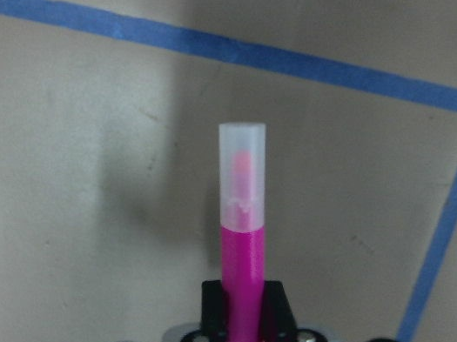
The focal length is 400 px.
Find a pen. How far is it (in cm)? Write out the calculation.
Location: (241, 138)
Endpoints: (222, 245), (263, 245)
Size in pixels = 263 − 222 = 41 px
Real size ≈ 1.4 cm
Distance from the camera = focal length × real size / size in pixels = 400 × 1.4 / 41 = 13.7 cm
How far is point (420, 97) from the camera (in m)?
0.180
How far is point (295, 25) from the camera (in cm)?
16.7
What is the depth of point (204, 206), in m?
0.182
